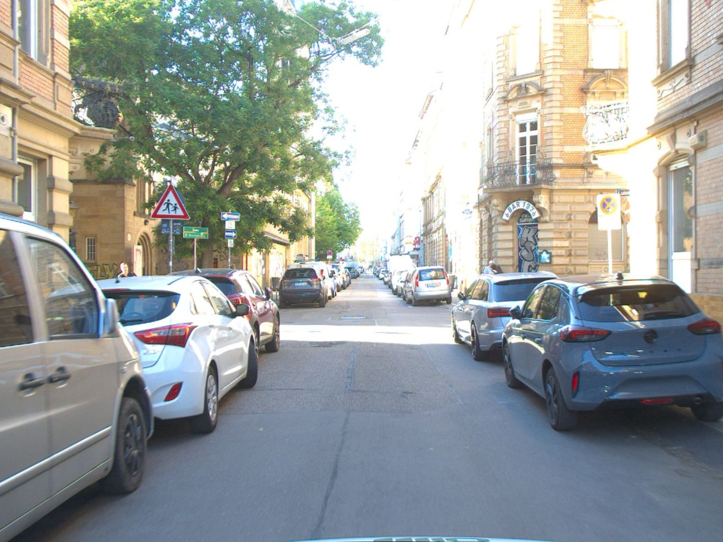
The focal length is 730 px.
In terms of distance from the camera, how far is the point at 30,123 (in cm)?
1366

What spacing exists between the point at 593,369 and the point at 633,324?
54 cm

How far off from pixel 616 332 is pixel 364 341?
9126 mm

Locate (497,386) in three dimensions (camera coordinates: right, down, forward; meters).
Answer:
(1.81, 1.46, 9.63)

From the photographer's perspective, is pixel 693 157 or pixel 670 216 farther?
pixel 670 216

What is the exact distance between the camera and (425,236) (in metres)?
71.9

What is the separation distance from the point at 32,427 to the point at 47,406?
0.74 ft

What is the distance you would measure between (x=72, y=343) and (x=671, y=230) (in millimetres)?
12337

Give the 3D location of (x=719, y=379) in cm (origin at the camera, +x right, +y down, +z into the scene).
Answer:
(333, 96, 664)

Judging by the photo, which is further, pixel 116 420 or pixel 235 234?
pixel 235 234

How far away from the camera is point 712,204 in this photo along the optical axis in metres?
12.1

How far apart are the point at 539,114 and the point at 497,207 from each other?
4.05 m

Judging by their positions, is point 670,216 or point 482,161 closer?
point 670,216

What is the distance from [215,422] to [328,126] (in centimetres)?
3085

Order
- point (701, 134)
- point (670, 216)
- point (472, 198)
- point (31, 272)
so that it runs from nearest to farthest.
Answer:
1. point (31, 272)
2. point (701, 134)
3. point (670, 216)
4. point (472, 198)

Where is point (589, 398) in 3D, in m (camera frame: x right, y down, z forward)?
(2.12, 1.13, 6.70)

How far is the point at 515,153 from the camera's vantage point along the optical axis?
3063cm

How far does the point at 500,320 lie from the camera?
38.9 ft

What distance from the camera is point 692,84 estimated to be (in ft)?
42.1

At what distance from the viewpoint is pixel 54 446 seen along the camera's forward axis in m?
3.86

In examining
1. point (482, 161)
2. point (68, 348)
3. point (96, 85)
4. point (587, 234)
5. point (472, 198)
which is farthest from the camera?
point (472, 198)

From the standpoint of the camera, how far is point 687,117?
41.7 ft

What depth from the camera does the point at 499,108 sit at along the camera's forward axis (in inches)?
1222
